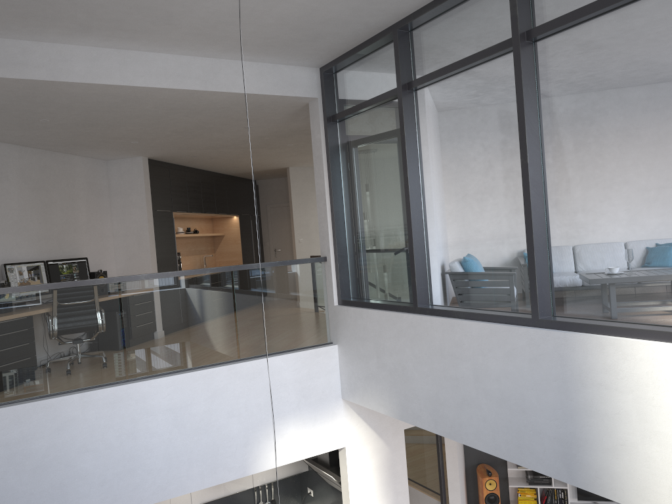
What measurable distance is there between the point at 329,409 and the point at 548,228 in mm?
3059

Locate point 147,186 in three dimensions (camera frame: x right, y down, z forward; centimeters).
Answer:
(-279, -97, 865)

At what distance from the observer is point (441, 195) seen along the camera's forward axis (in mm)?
4645

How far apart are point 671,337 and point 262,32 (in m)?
3.67

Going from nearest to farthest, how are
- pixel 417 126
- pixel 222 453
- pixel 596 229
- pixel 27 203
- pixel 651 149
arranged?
1. pixel 651 149
2. pixel 596 229
3. pixel 417 126
4. pixel 222 453
5. pixel 27 203

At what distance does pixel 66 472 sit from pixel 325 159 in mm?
3597

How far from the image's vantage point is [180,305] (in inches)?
205

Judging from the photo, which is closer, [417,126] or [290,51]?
[417,126]

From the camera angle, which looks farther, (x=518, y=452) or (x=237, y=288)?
(x=237, y=288)

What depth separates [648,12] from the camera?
10.2ft

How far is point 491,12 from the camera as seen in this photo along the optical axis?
160 inches

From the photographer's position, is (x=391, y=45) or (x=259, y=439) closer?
(x=391, y=45)

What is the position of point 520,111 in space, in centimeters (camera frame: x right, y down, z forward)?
(119, -91, 375)

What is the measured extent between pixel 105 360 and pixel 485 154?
11.4 ft

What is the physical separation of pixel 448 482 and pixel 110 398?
4663 millimetres

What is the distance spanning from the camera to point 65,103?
17.4ft

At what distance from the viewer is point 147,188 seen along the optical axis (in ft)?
28.4

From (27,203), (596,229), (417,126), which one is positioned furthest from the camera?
(27,203)

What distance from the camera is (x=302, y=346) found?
5.82 m

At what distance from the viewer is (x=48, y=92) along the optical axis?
4918 millimetres

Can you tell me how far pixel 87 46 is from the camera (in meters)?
4.75

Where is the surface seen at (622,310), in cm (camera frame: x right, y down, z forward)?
(167, 34, 339)

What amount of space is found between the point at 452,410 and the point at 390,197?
191cm
